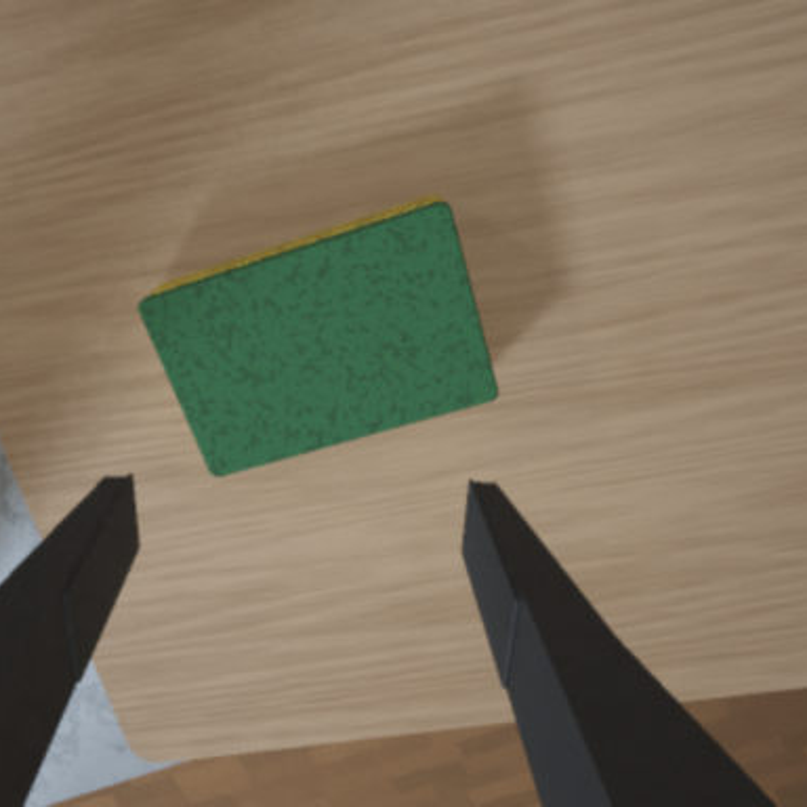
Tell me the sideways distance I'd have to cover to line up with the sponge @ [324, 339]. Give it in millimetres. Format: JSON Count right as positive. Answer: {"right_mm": 4}
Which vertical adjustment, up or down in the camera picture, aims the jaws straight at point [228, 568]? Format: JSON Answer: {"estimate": "down"}
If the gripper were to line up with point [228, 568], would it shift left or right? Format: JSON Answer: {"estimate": "left"}
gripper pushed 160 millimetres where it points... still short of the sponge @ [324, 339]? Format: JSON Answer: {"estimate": false}
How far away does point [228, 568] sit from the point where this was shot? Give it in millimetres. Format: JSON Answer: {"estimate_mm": 315}
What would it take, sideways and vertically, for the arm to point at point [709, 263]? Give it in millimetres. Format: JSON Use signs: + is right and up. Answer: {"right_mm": 144, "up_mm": 26}
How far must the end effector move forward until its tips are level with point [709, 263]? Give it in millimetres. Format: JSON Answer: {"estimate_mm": 130}
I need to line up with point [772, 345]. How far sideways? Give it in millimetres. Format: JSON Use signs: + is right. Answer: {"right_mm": 174}
